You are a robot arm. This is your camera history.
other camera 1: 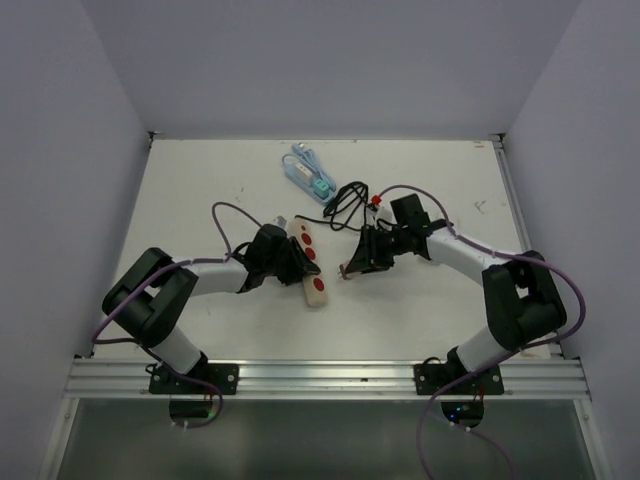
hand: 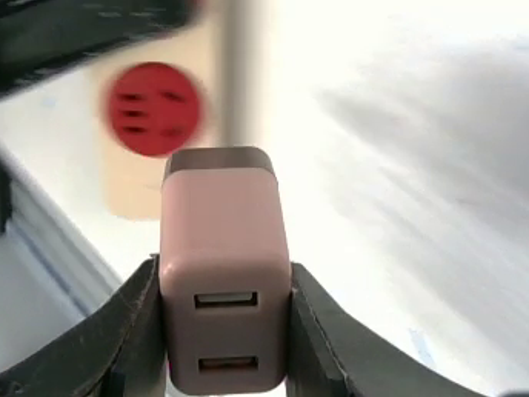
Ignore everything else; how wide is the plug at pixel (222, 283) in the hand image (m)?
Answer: Roughly 0.026 m
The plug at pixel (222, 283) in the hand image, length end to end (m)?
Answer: Roughly 0.057 m
